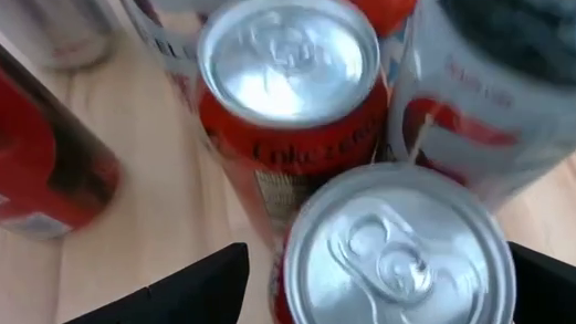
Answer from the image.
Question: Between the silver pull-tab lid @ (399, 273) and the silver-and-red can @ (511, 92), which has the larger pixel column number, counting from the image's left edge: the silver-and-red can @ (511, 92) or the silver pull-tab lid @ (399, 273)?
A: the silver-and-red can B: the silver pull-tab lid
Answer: A

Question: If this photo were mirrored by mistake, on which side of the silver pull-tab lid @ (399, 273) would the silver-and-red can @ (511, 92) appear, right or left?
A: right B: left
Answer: B

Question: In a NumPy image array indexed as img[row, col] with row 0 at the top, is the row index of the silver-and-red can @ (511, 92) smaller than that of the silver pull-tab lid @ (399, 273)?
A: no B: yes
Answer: B

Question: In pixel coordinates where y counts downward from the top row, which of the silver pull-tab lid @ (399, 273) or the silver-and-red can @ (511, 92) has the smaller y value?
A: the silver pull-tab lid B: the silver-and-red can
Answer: B

